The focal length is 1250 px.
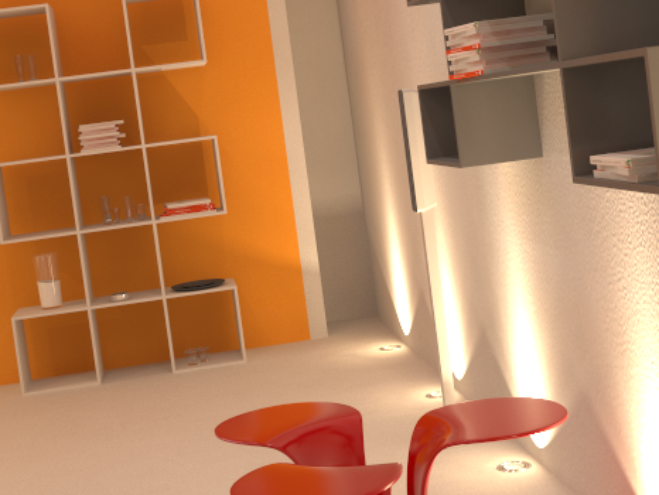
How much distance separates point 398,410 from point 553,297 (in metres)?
1.54

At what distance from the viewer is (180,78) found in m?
6.88

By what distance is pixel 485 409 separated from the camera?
3326 mm

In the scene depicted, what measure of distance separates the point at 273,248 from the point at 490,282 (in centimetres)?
257

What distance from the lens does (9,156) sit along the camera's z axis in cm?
680

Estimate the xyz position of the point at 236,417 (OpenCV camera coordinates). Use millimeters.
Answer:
(-263, 480, 3571)

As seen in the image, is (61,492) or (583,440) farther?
(61,492)

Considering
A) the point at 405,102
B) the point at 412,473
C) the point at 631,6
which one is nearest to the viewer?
the point at 631,6

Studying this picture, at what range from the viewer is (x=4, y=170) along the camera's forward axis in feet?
22.3

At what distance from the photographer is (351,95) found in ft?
23.8

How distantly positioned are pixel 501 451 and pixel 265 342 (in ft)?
9.06

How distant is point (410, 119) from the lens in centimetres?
451

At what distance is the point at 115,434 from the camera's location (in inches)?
215

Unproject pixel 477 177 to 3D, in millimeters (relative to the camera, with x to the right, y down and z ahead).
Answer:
(539, -257, 4594)

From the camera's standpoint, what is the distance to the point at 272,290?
278 inches

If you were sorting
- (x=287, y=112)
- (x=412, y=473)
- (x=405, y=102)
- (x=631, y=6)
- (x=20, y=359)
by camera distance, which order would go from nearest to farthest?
1. (x=631, y=6)
2. (x=412, y=473)
3. (x=405, y=102)
4. (x=20, y=359)
5. (x=287, y=112)

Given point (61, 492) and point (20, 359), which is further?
point (20, 359)

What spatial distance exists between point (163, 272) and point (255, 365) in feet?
2.68

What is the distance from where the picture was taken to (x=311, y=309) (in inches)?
279

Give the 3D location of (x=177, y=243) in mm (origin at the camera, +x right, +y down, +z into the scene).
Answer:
(-846, -21, 6961)

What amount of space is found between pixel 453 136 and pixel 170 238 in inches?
120

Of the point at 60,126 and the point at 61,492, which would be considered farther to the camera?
the point at 60,126

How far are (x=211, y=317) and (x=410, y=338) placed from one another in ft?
3.98
